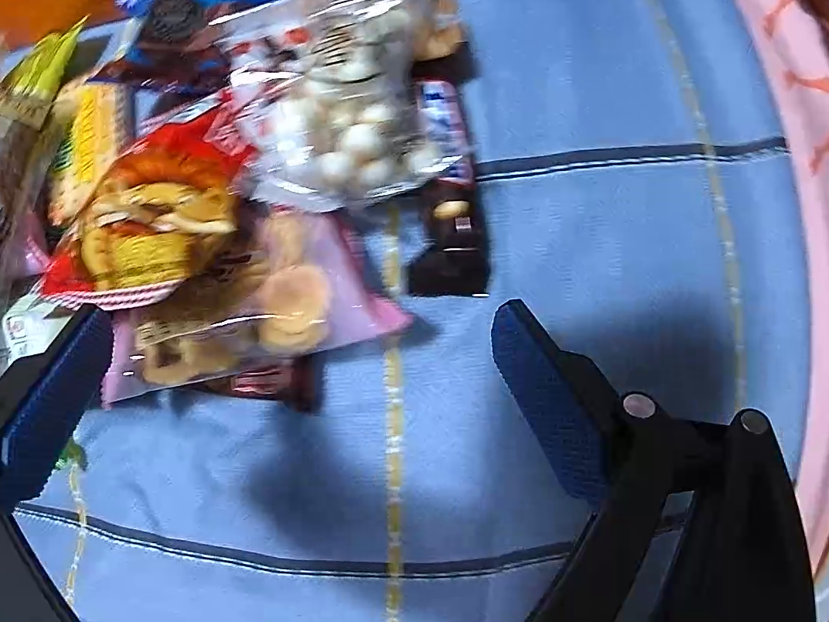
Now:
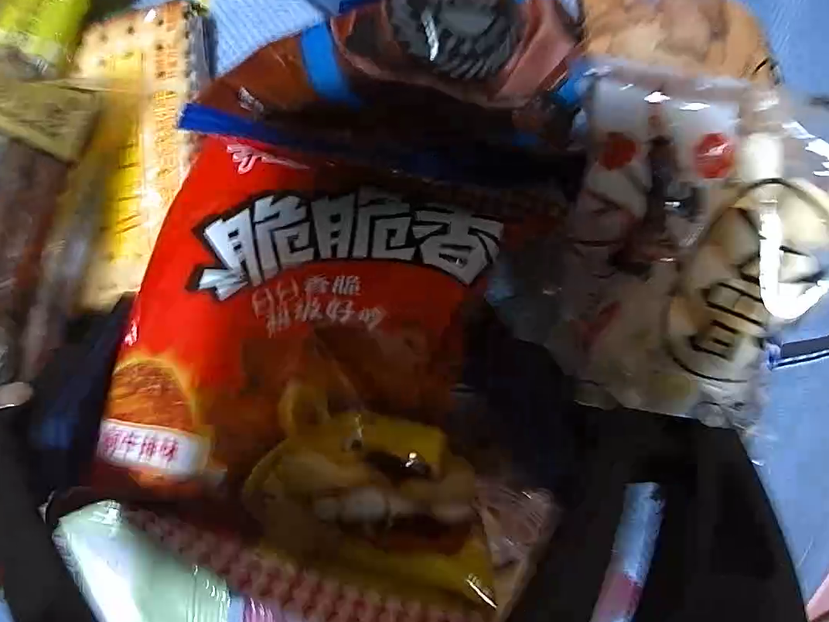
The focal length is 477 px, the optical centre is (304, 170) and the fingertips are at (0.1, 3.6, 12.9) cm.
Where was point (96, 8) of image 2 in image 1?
[71, 78]
